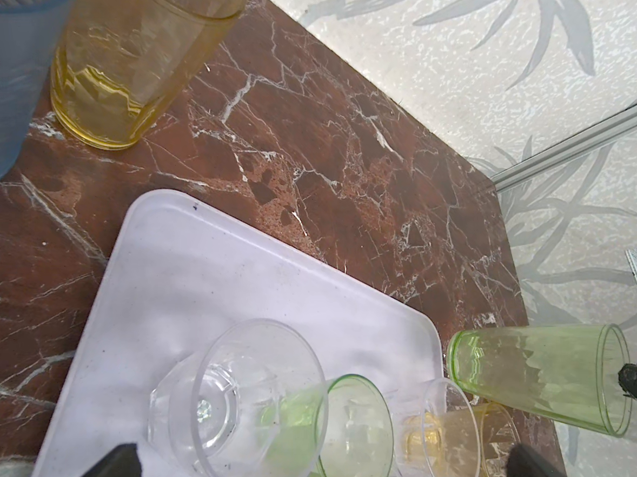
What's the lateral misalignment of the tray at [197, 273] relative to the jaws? Left by 99 mm.
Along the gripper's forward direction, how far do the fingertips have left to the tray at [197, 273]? 184 mm.
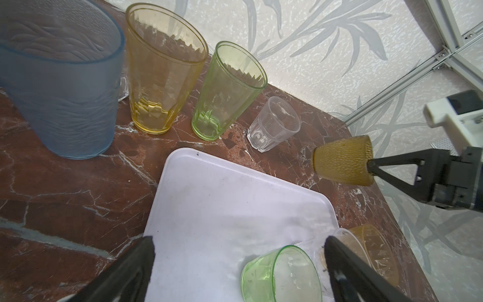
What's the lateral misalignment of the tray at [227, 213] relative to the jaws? Left by 20 mm.
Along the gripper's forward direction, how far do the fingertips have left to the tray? 133 mm.
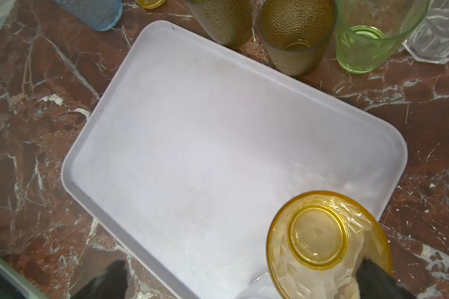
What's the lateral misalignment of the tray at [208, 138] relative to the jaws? Left by 44 mm.
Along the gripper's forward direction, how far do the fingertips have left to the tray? 210 mm.
